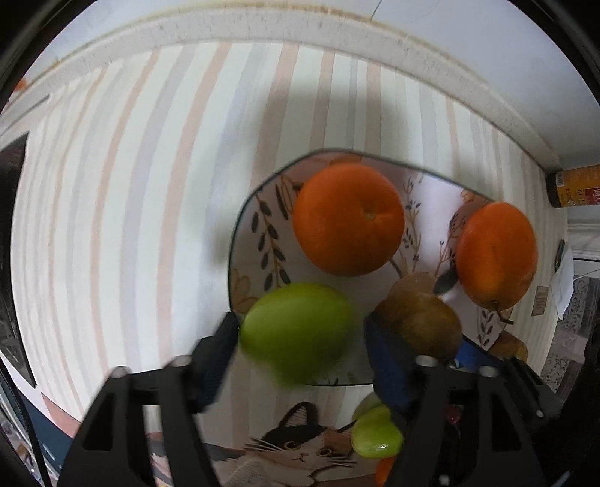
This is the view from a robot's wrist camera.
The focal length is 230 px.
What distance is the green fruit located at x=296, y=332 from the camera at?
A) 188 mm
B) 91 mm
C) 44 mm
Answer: B
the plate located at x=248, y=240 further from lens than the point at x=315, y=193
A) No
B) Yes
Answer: B
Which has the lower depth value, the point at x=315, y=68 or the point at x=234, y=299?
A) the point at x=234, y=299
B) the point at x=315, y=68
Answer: A
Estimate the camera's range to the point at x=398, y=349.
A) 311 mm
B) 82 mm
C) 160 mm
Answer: B
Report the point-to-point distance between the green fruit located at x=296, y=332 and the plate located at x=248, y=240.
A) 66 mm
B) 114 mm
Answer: A
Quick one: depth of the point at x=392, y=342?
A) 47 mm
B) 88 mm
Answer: B
